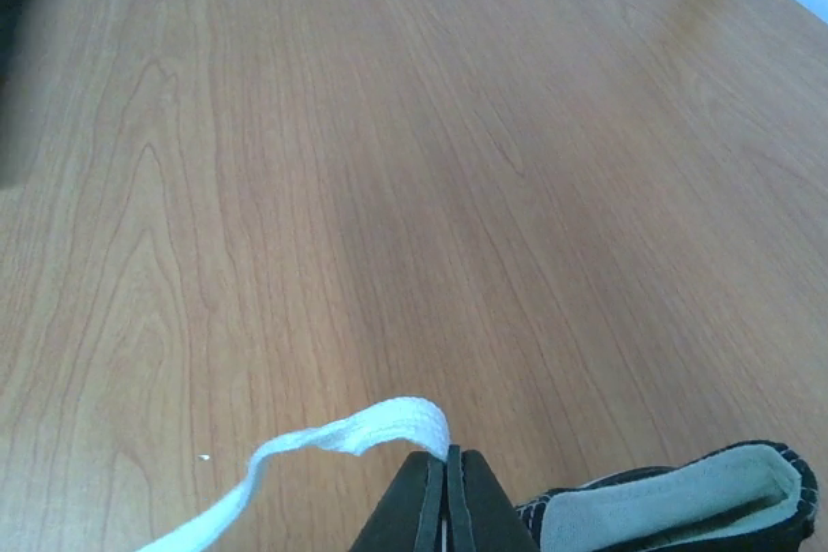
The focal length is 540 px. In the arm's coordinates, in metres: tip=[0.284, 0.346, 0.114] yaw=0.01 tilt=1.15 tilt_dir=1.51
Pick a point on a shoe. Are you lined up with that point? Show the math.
Shoe: pixel (692, 541)
Where the gripper would land, going straight down: (443, 481)
Offset right in the picture ≈ 0.078 m
Offset up in the picture ≈ 0.007 m (measured parallel to the ground, though from here the point appears below the landing spot)
Picture right, in the arm's axes = (cos(yaw), sin(yaw)) = (cos(0.01), sin(0.01)) = (1.000, 0.010)
Picture up, in the arm's axes = (-sin(yaw), cos(yaw)) = (-0.010, 1.000)
Move = offset right × picture right + offset up × picture up = 0.078 × (1.000, 0.010) + 0.007 × (-0.010, 1.000) = (0.078, 0.008) m
New position = tip + move = (0.284, 0.346) + (0.078, 0.008) = (0.362, 0.354) m
Length of the move = √(0.078² + 0.008²) = 0.078 m
Lined up (within 0.02 m)? 0.078 ≥ 0.02, so no
